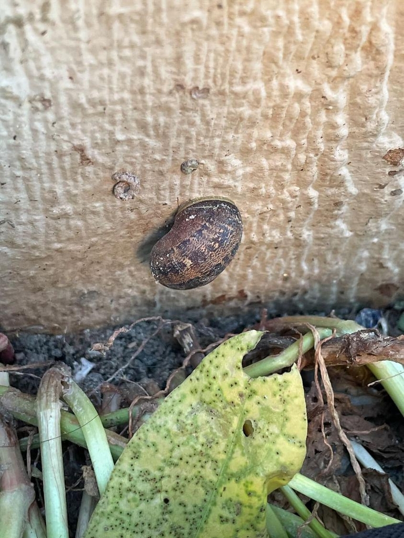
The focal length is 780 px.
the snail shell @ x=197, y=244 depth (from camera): 8 inches.
